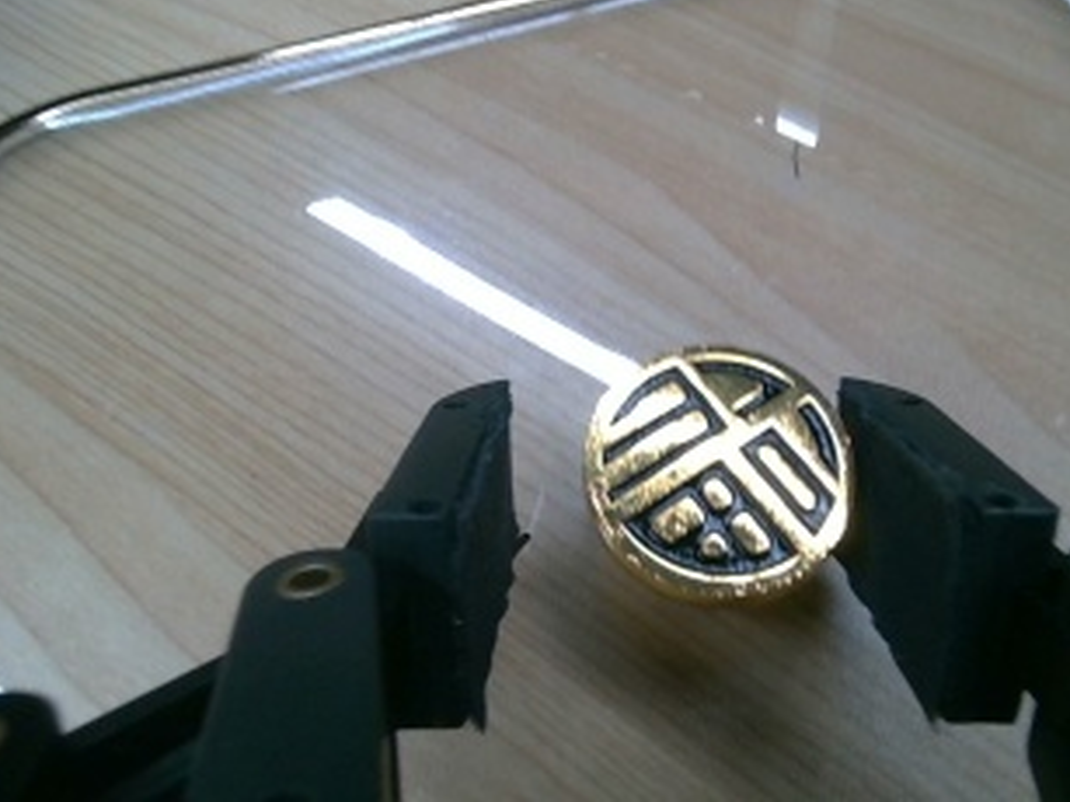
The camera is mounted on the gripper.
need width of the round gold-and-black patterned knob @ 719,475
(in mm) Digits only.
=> 29
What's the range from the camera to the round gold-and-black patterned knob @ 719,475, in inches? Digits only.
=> 3.3
